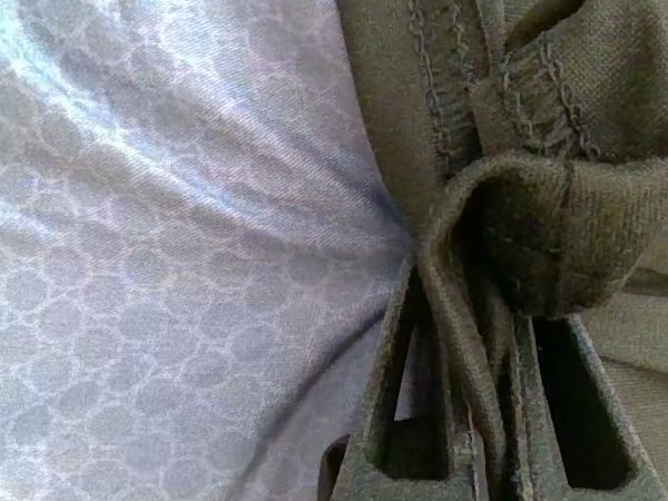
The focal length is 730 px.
1. Estimate depth: the point at (176, 147).
Approx. 0.118 m.
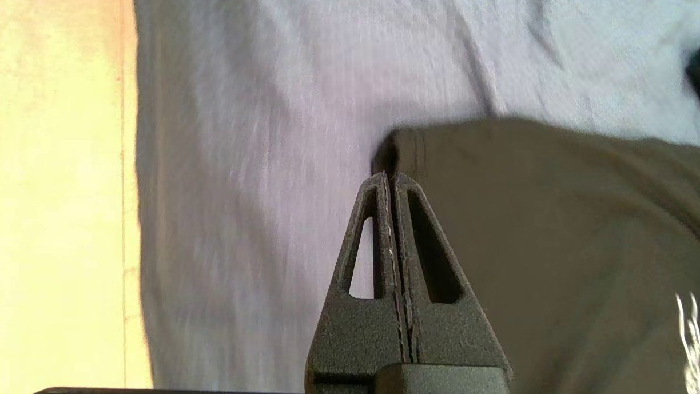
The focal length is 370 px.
2. Estimate depth: the point at (616, 91).
Approx. 0.329 m.
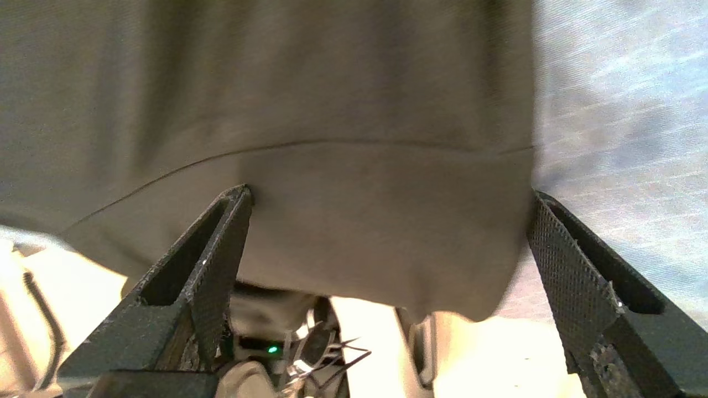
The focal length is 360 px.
3. Estimate depth: the point at (391, 361).
Approx. 0.511 m.
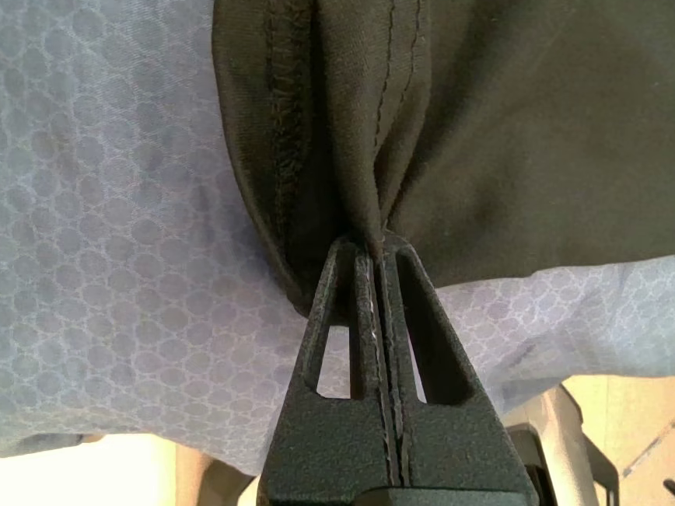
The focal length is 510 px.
4. Estimate depth: the garment @ (566, 116).
Approx. 0.146 m.
